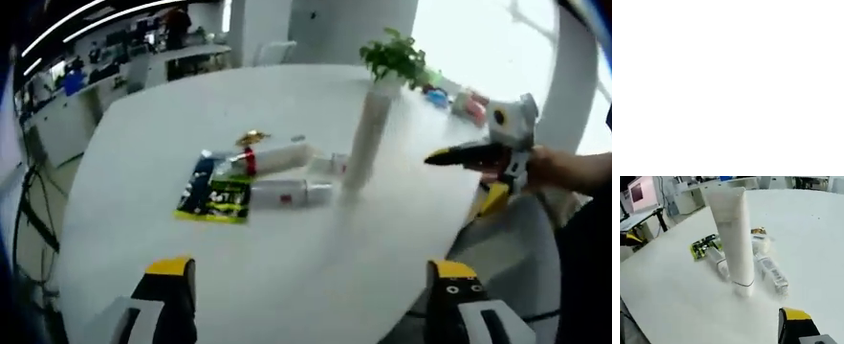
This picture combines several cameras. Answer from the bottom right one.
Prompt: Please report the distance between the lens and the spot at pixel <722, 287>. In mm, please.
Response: Roughly 283 mm

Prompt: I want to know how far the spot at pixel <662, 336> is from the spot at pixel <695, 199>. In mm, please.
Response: Roughly 4096 mm

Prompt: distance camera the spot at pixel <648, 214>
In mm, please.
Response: Roughly 601 mm

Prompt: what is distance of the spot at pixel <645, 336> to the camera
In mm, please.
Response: Roughly 204 mm

